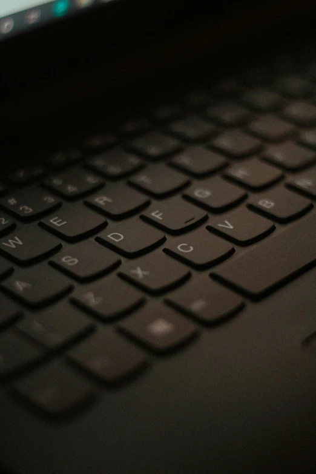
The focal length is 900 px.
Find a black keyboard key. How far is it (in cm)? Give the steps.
Position in the image: (56, 390)
Endpoints: (13, 384), (97, 394)
Apparent size = sqrt((97 - 13)^2 + (394 - 384)^2) = 85 px
Physical size: about 1.9 cm
Depth = focal length * physical size / apparent size = 900 * 1.9 / 85 = 20.1 cm
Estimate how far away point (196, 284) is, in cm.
22.9
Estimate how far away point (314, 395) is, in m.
0.20
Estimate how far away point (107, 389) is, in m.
0.20
